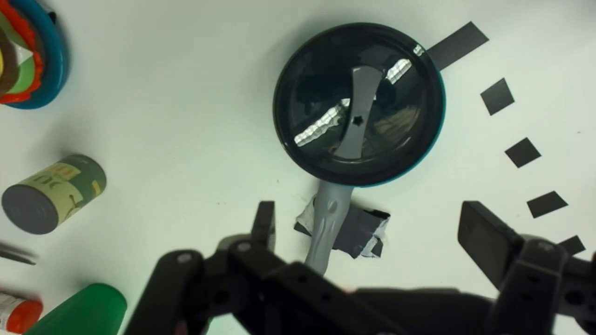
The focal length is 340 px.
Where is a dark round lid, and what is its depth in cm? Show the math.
Location: (358, 104)
Edge pixels: (274, 104), (443, 104)
Span in pixels = 443 − 274 = 169 px
True span ≈ 11.3 cm
Distance from the camera = focal length × true span / span in pixels = 340 × 11.3 / 169 = 22.7 cm
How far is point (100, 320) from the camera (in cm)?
33.1
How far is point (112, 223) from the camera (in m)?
0.33
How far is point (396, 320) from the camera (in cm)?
8.3
